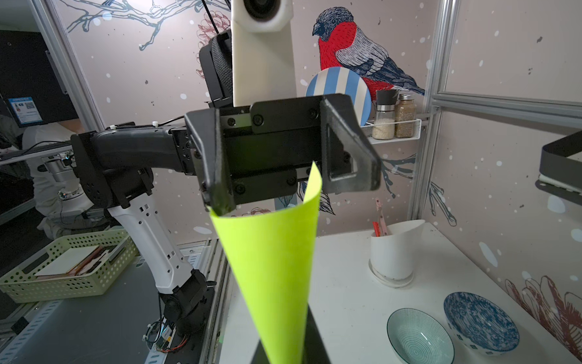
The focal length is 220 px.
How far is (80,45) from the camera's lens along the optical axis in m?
0.56

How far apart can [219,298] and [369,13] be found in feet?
2.80

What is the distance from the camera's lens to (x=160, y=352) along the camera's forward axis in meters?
0.49

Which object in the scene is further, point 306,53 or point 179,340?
point 306,53

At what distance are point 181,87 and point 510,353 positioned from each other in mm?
965

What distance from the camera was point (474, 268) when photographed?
2.039ft

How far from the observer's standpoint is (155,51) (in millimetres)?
593

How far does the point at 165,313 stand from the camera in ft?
1.54

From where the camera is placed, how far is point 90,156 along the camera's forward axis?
33.8 centimetres

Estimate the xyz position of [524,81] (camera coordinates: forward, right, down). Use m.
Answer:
(0.479, 0.505, -0.202)

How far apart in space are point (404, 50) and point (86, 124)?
3.072ft

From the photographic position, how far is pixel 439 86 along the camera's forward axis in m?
0.69

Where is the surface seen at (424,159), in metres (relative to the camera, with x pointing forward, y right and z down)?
(0.778, 0.469, -0.072)

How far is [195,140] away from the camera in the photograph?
12.0cm

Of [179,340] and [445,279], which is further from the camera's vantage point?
[445,279]

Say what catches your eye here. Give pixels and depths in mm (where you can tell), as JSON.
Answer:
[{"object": "white cup", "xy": [395, 250], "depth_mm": 541}, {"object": "glass bowl", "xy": [420, 341]}, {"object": "blue patterned bowl", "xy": [481, 323], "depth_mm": 475}]

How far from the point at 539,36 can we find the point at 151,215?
838 mm

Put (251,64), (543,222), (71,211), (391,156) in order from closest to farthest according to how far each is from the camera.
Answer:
(251,64), (543,222), (391,156), (71,211)
